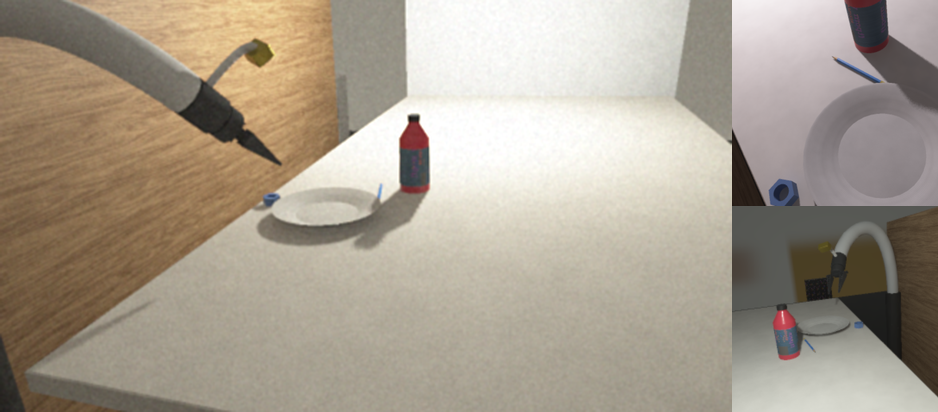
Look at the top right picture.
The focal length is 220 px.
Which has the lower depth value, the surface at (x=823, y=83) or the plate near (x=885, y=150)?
the plate near (x=885, y=150)
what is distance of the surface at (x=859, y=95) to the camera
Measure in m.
roughly 0.342 m
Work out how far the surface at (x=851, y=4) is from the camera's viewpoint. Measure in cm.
roughly 33.2 cm
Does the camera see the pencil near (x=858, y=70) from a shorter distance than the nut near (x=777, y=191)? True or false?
false
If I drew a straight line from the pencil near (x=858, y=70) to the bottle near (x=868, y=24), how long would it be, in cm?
roughly 7.7 cm
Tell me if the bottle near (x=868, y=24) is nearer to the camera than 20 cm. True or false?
false
